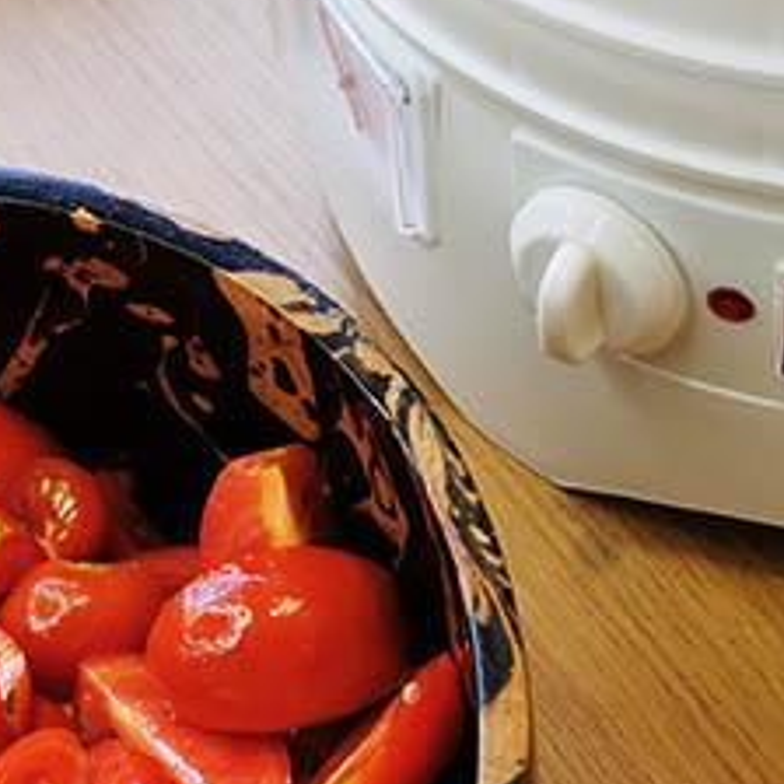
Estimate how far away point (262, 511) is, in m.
0.469
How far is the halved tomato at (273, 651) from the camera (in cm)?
44.6
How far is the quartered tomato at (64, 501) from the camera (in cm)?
49.9
